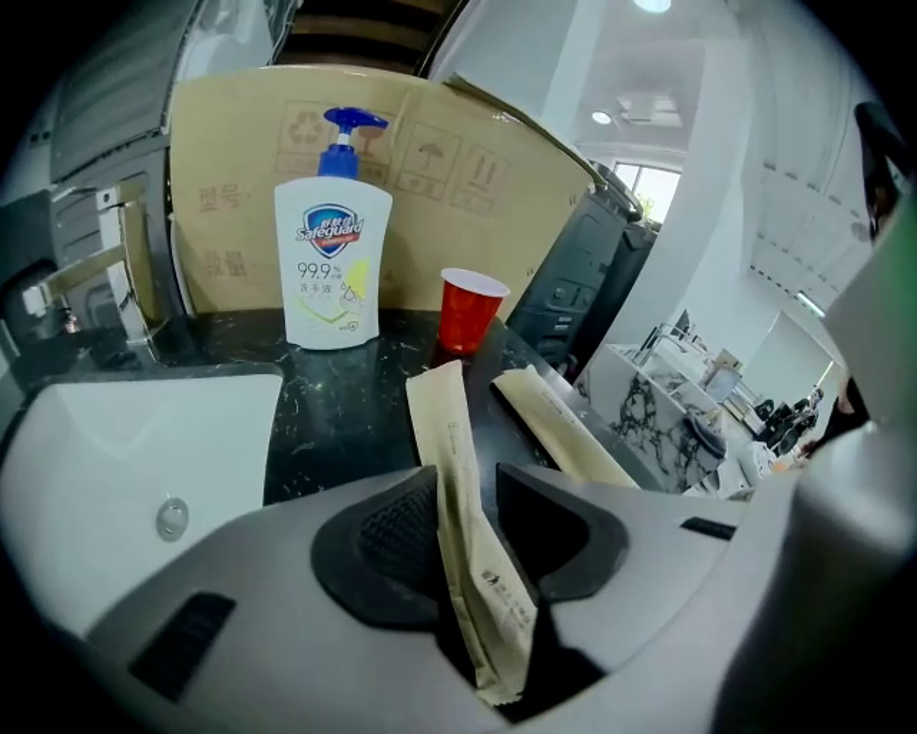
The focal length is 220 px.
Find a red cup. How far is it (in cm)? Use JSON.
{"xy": [469, 307], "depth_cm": 21.2}
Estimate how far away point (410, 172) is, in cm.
17.4
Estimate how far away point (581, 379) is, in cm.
64.7
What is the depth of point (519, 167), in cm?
19.5
